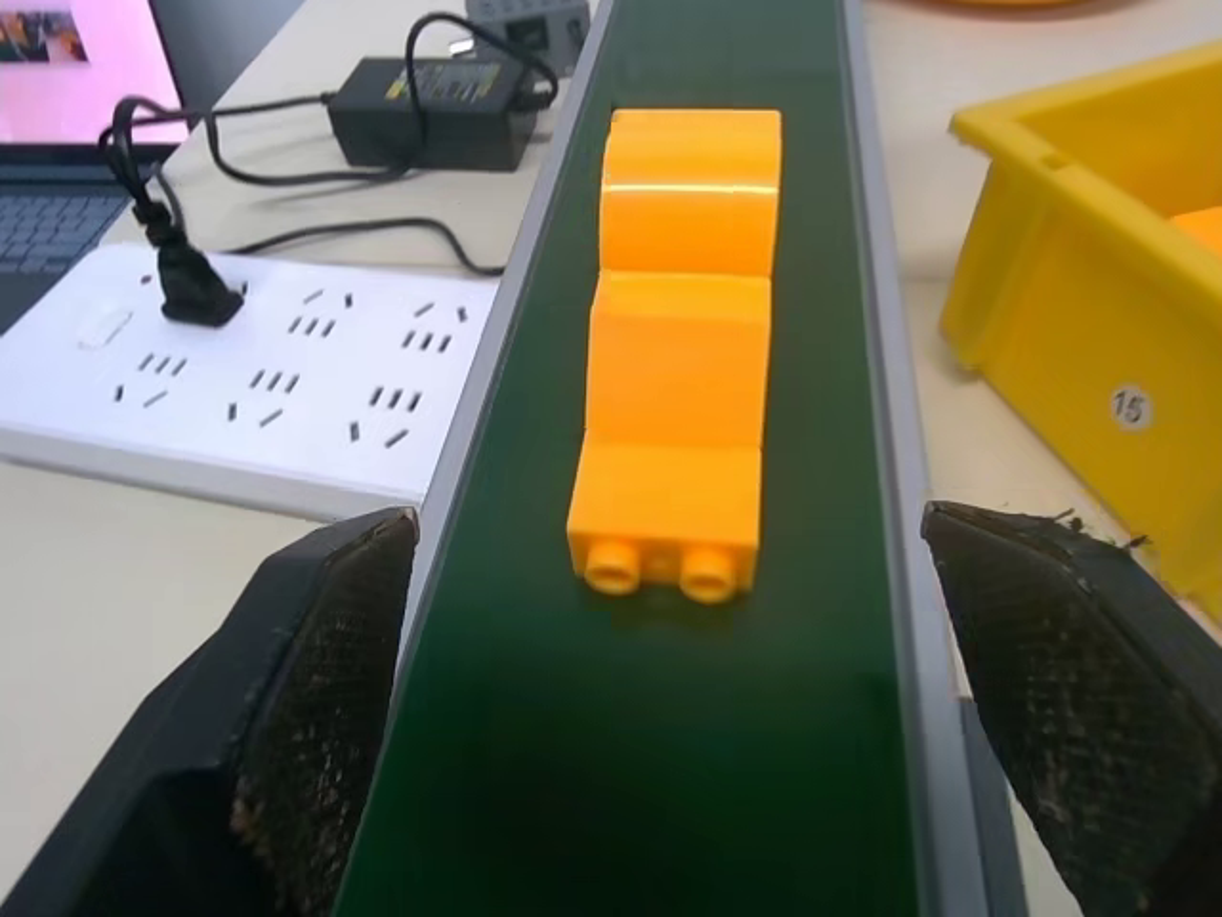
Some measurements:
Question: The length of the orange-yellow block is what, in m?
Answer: 0.082

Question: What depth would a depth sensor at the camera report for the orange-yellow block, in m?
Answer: 0.123

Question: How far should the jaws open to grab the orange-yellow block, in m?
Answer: 0.029

